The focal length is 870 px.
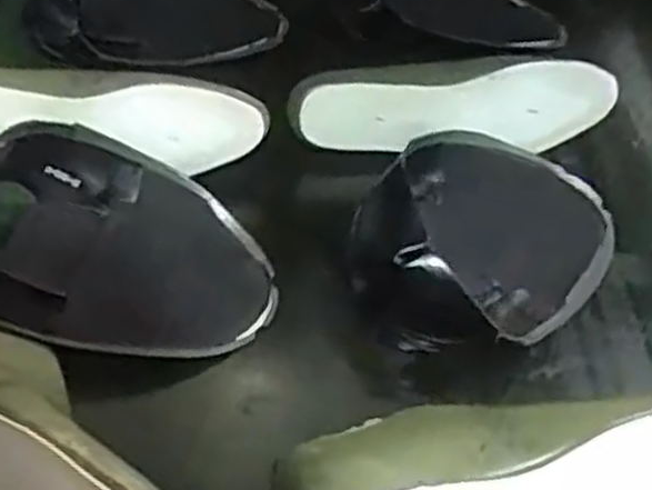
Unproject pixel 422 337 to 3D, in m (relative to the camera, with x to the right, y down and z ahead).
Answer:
(0.074, 0.070, 0.668)

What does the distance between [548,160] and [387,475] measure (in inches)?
17.37

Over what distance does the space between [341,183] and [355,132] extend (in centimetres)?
5.6

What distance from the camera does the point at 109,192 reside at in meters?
0.730

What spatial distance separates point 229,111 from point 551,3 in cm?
49.4

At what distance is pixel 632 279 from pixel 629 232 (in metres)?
0.146

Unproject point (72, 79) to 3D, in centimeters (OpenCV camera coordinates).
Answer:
(-22.6, -14.8, 76.7)

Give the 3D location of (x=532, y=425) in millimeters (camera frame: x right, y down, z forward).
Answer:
(132, 115, 562)

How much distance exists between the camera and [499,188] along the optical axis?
0.796m

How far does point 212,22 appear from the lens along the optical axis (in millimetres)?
1010

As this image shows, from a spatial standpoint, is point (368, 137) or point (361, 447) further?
point (368, 137)

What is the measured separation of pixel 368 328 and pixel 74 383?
226 mm

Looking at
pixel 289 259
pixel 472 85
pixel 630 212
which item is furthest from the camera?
pixel 630 212

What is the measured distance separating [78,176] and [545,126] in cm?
43.5

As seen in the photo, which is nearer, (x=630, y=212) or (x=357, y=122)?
(x=357, y=122)

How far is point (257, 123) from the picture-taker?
771 millimetres

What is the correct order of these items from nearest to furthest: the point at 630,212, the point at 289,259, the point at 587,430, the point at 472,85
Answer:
1. the point at 587,430
2. the point at 289,259
3. the point at 472,85
4. the point at 630,212

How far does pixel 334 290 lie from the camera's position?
69.4cm

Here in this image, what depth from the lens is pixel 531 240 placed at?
2.503ft

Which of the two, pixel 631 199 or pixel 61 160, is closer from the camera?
pixel 61 160

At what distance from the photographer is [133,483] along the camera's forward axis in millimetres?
518

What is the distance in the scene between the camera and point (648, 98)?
93.8 cm

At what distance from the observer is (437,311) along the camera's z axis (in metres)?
0.655
